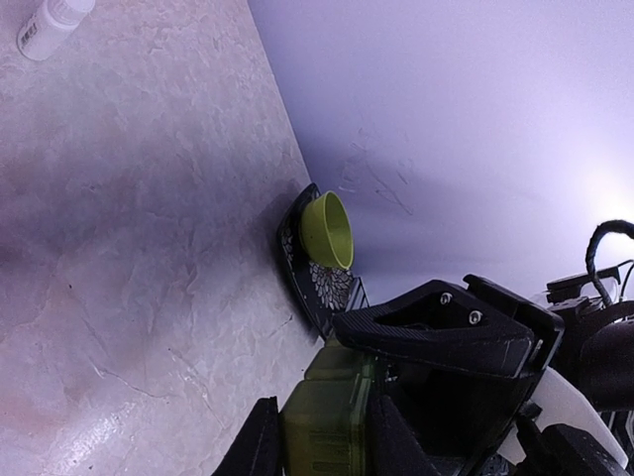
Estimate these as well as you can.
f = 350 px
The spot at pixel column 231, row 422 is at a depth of 27.8 centimetres.
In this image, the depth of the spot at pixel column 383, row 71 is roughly 59.2 centimetres.
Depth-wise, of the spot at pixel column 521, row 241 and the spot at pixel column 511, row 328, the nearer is the spot at pixel column 511, row 328.
